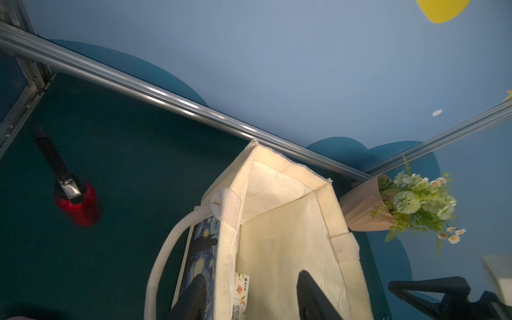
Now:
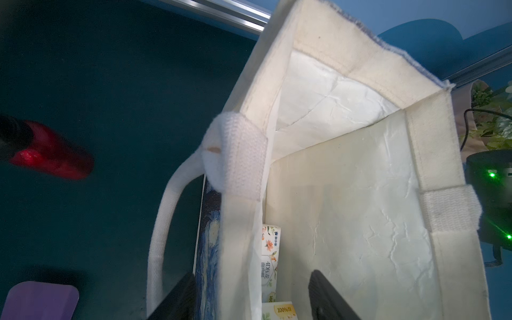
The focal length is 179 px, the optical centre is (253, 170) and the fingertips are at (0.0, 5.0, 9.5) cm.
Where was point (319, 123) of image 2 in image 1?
[272, 194]
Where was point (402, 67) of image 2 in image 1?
[306, 171]
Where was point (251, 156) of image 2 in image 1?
[233, 207]
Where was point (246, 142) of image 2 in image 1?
[231, 200]
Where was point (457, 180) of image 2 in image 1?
[344, 230]
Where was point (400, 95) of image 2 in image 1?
[310, 183]
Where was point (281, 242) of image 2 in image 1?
[249, 288]
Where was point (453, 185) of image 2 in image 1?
[343, 232]
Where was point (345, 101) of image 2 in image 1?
[284, 184]
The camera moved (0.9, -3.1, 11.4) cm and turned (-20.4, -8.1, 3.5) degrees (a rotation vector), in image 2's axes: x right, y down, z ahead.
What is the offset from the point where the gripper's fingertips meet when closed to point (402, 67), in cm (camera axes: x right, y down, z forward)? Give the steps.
Match in image 1: (306, 171)
Lens distortion: small
With the camera's turn undone = (306, 171) rotated by (20.4, 8.1, -3.5) degrees = (338, 98)
Shift in x = 338 - 402 = -64 px
Pixels from centre = 338 - 253 = 85 px
Depth = (focal length * move right - pixels from centre * move ahead) / shift = (179 * 0.9 - 85 * 11.4) / (-64) = (161.1 - 969) / (-64) = -807.9 / (-64) = 12.6 cm
Right of the camera: about 10.5 cm
Down from the camera: about -6.8 cm
Offset = (right, down, depth) - fingertips = (10.5, -6.8, 12.6) - (0.0, 5.0, 9.5) = (10.5, -11.8, 3.1) cm
Would closing now pinch that exact spot? no
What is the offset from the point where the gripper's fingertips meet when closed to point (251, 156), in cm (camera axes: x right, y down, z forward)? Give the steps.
Match in image 1: (233, 207)
Lens distortion: small, but non-square pixels can throw off triangulation
Depth: about 7.9 cm
Right of the camera = (x - centre x) * depth / focal length = (251 - 253) * 7.9 / 179 = -0.1 cm
Down from the camera = (y - centre y) * depth / focal length = (156 - 170) * 7.9 / 179 = -0.6 cm
Offset = (right, down, depth) - fingertips = (-0.1, -0.6, 7.9) - (0.0, 5.0, 9.5) = (-0.1, -5.6, -1.6) cm
Would closing now pinch that exact spot? no
